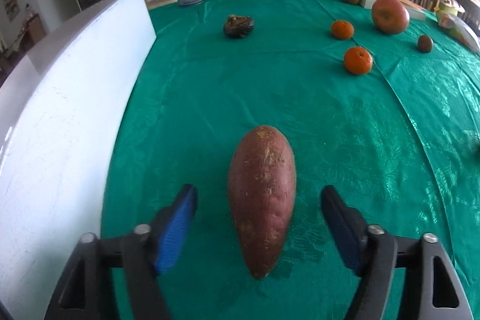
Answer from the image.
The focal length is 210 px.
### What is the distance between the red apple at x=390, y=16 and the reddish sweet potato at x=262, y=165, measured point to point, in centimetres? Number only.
31.4

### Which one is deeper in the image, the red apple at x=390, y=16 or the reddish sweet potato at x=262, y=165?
red apple

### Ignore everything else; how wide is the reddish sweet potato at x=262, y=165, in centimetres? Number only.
3.3

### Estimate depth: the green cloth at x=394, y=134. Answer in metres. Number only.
0.152

